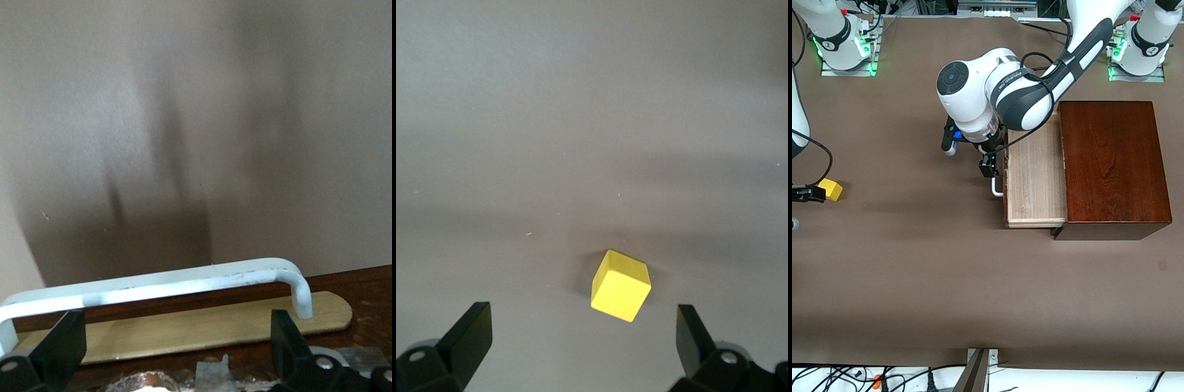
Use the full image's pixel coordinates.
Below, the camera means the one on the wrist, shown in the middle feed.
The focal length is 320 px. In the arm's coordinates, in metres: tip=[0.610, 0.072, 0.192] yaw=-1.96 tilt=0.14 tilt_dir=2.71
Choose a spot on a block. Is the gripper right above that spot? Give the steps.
Block: at (620, 286)
Where the gripper would land: (597, 207)
Offset right in the picture ≈ 0.024 m
Offset up in the picture ≈ -0.072 m
Picture right, in the arm's axes = (cos(yaw), sin(yaw)) = (cos(-1.96), sin(-1.96)) = (-0.379, -0.925)
Picture up, in the arm's axes = (-sin(yaw), cos(yaw)) = (0.925, -0.379)
Move = offset right · picture right + offset up · picture up = 0.024 · (-0.379, -0.925) + (-0.072) · (0.925, -0.379) = (-0.076, 0.005) m
Target = tip + move = (0.610, 0.072) + (-0.076, 0.005) = (0.534, 0.077) m
Distance to move = √((-0.076)² + 0.005²) = 0.076 m
Lined up (within 0.02 m)? 0.076 ≥ 0.02, so no
